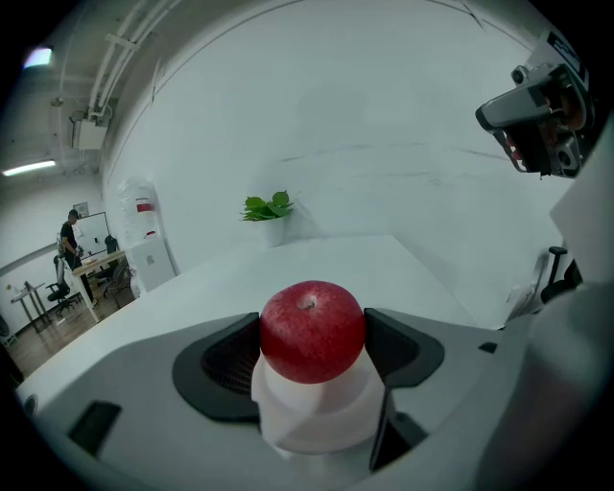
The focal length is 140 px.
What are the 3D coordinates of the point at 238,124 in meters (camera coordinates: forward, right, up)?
(0.491, -0.309, 0.533)

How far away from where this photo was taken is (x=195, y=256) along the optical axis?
786 millimetres

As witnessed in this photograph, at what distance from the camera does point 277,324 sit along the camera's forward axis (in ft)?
0.297

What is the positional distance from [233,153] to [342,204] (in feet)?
1.714

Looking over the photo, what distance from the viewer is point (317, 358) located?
0.078 meters

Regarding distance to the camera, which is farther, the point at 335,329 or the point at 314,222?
the point at 314,222

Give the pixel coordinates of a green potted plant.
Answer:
(269, 207)

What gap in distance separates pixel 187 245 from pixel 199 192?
1.246 feet

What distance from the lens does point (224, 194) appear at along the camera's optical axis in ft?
1.987

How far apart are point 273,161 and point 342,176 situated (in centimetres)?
27.3

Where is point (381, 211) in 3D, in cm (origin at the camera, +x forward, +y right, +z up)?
(47.2, 25.6, 11.7)

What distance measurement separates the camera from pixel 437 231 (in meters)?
0.430

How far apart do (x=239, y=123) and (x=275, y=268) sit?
25.65 inches

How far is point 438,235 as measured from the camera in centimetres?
43.2

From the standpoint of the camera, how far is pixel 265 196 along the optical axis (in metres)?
0.560

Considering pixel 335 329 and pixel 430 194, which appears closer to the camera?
pixel 335 329

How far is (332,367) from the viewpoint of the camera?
0.079 meters

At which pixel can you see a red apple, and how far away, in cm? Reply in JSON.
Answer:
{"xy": [313, 332], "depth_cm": 8.3}

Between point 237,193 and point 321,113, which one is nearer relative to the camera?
point 321,113
